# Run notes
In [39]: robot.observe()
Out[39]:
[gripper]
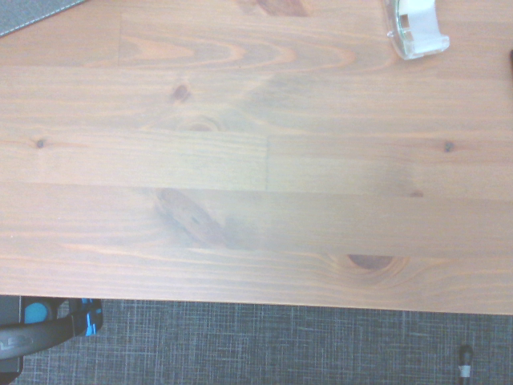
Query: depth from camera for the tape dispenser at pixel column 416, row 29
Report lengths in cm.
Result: 34.6
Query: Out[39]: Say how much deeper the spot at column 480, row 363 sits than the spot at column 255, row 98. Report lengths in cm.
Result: 69.1
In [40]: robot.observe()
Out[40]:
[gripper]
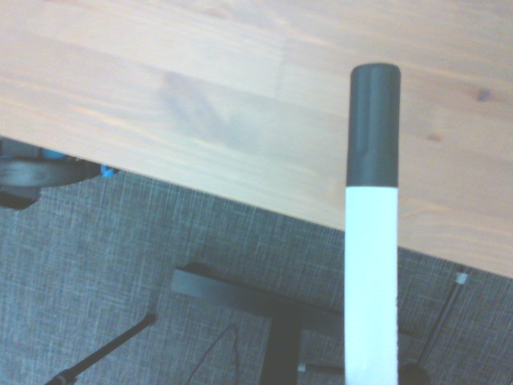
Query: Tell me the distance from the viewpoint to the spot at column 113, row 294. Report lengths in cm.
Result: 127.8
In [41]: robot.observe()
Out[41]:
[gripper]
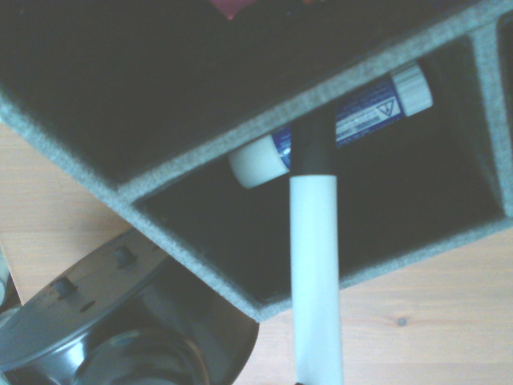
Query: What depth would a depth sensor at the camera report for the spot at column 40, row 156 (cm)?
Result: 23.0
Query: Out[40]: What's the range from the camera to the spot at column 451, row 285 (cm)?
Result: 114.1
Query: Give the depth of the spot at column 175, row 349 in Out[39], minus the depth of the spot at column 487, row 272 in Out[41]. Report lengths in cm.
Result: 83.7
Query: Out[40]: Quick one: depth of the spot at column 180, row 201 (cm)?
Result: 117.7
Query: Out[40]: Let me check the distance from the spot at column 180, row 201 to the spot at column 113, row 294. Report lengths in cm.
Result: 32.6
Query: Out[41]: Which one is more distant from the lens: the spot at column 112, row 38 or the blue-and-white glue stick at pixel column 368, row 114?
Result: blue-and-white glue stick at pixel column 368, row 114
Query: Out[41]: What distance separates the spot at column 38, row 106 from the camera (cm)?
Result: 10.0
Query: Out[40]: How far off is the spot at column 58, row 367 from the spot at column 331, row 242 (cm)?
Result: 84.2
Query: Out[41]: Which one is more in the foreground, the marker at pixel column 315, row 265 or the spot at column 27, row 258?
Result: marker at pixel column 315, row 265
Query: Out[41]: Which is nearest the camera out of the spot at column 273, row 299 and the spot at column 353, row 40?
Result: spot at column 353, row 40
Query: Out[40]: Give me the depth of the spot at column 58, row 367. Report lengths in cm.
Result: 136.0
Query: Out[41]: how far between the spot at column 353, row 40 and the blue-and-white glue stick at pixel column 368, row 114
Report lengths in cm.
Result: 7.2
